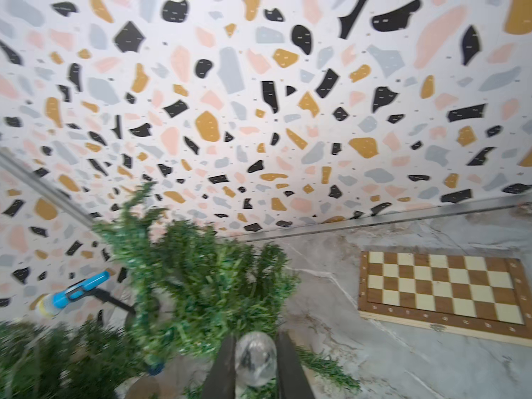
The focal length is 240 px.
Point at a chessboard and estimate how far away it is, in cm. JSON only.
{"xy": [468, 296], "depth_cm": 38.7}
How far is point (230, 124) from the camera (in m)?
0.491
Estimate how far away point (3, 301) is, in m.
0.619
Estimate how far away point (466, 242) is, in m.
0.462
